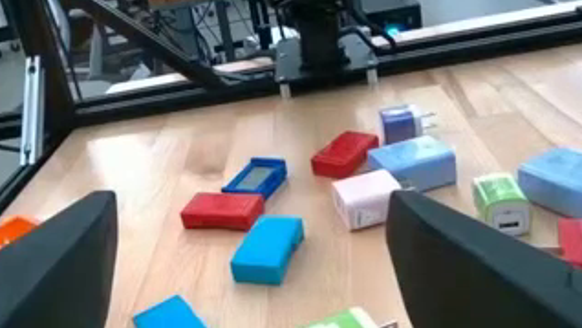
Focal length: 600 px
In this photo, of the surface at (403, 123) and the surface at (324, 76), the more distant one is the surface at (324, 76).
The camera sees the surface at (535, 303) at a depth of 7.3 centimetres.
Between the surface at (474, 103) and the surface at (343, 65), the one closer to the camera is the surface at (474, 103).
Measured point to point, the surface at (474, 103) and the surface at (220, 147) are 26.6 centimetres apart.
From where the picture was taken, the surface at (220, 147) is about 64.1 centimetres away.
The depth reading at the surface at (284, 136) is 63.7 centimetres.
